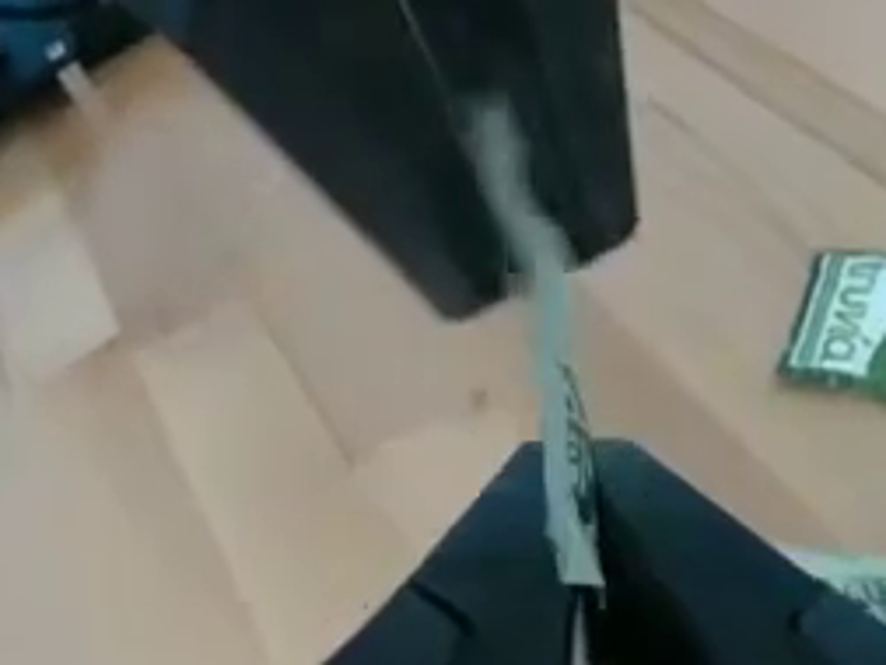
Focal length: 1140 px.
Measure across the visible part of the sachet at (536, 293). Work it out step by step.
Real span ≈ 4.3 cm
Edge pixels: (495, 94), (602, 605)
Span in pixels = √((602 - 495)² + (605 - 94)²) = 522 px
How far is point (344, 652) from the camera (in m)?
0.07
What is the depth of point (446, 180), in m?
0.09
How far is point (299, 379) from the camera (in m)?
0.38
